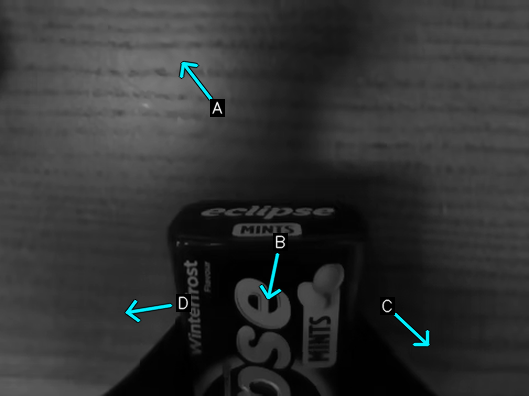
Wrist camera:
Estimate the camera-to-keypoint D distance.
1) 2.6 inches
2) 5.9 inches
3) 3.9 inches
3)
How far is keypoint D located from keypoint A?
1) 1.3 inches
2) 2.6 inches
2)
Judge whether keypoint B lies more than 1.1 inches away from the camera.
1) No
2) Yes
2)
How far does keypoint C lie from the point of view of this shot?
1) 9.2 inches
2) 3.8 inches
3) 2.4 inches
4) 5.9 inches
2)
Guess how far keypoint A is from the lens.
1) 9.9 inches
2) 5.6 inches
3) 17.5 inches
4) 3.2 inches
4)
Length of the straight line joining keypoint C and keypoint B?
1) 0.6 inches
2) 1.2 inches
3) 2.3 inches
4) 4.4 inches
3)
